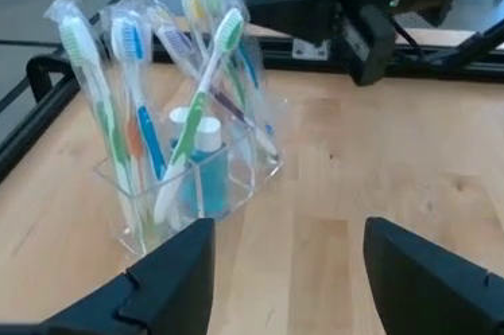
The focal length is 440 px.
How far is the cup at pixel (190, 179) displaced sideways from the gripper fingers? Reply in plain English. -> The lateral move that lines the hand up with the cup at pixel (190, 179) is 5.6 centimetres left.
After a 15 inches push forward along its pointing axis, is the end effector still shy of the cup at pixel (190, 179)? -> no
